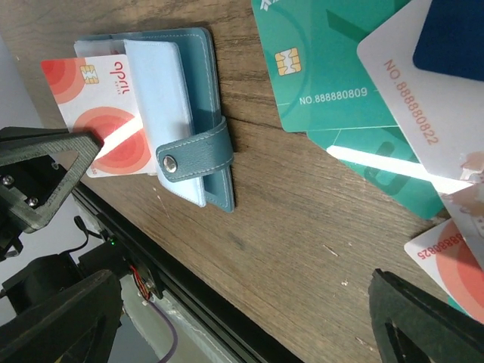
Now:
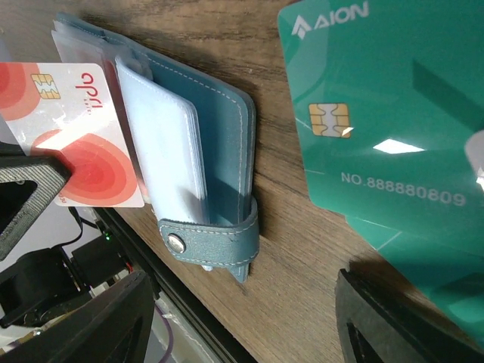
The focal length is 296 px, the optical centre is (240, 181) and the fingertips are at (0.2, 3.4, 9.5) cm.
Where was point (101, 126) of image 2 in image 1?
[126, 101]
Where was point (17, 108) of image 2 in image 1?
[67, 93]
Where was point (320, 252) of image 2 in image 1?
[294, 174]
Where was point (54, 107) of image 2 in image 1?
[93, 89]
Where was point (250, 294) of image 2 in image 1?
[247, 246]
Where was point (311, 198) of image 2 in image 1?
[283, 127]
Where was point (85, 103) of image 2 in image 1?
[116, 85]
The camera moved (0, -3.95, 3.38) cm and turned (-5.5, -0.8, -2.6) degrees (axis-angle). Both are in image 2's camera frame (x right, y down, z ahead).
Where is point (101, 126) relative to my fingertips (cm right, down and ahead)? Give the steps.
Match in image 1: (126, 101)
Lens distortion: small
Corrected for the turn = (126, 101) rotated by (5.5, 0.8, 2.6) degrees = (132, 65)
Disparity in y = 65 - 126 = -61 px
Pixels from centre = 65 - 181 = -116 px
Depth = (focal length × move down - pixels from centre × move ahead) / disparity = (296 × (-3.95) - (-116) × 3.38) / (-61) = (-1169.2 - (-392.08)) / (-61) = -777.12 / (-61) = 12.7 cm
Right of the camera = (x - centre x) × depth / focal length = (101 - 240) × 12.7 / 296 = -6.0 cm
Down from the camera = (y - centre y) × depth / focal length = (126 - 181) × 12.7 / 296 = -2.4 cm
Offset = (right, down, depth) - fingertips = (-6.0, -2.4, 12.7) - (0.2, 3.4, 9.5) = (-6.2, -5.8, 3.2) cm
Between the fingers? no
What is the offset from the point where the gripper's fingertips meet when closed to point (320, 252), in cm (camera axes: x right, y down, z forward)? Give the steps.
Match in image 1: (294, 174)
Lens distortion: small
Corrected for the turn = (294, 174) rotated by (5.5, 0.8, 2.6) degrees = (300, 148)
Disparity in y = 148 - 252 = -104 px
Pixels from centre = 148 - 181 = -33 px
Depth = (focal length × move down - pixels from centre × move ahead) / disparity = (296 × (-3.95) - (-33) × 3.38) / (-104) = (-1169.2 - (-111.54)) / (-104) = -1057.66 / (-104) = 10.2 cm
Right of the camera = (x - centre x) × depth / focal length = (320 - 240) × 10.2 / 296 = 2.8 cm
Down from the camera = (y - centre y) × depth / focal length = (252 - 181) × 10.2 / 296 = 2.4 cm
Offset = (right, down, depth) - fingertips = (2.8, 2.4, 10.2) - (0.2, 3.4, 9.5) = (2.6, -1.0, 0.7) cm
Between the fingers? maybe
